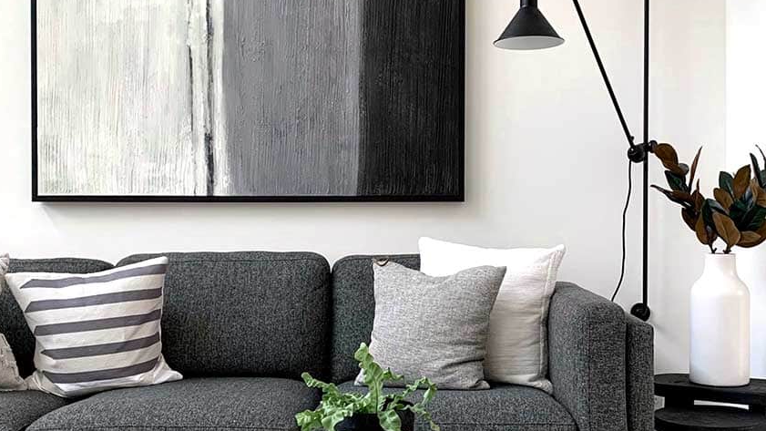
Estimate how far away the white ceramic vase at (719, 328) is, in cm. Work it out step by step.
Edges: (719, 253), (719, 386)
Actual size: about 38.0 cm
Size in the image = 386 - 253 = 133 px
Focal length: about 1040 px
Depth = focal length * actual size / size in the image = 1040 * 38.0 / 133 = 297.1 cm
